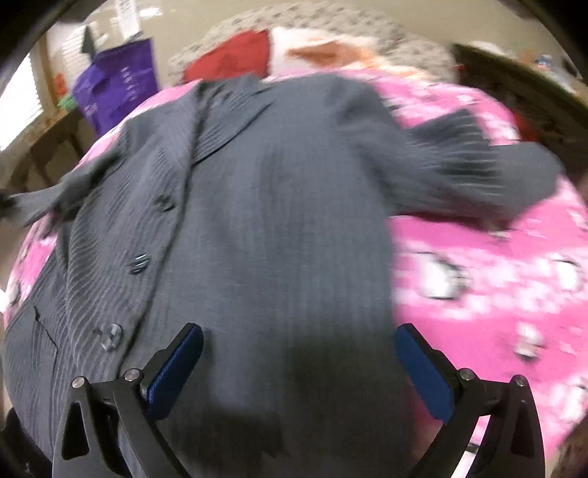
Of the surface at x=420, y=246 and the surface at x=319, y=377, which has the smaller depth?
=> The surface at x=319, y=377
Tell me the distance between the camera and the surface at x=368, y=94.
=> 204 mm
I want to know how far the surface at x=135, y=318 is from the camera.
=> 121 mm
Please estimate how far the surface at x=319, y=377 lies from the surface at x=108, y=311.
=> 150 mm
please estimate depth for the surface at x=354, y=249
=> 137 mm
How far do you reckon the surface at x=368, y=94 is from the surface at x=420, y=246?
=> 188 mm
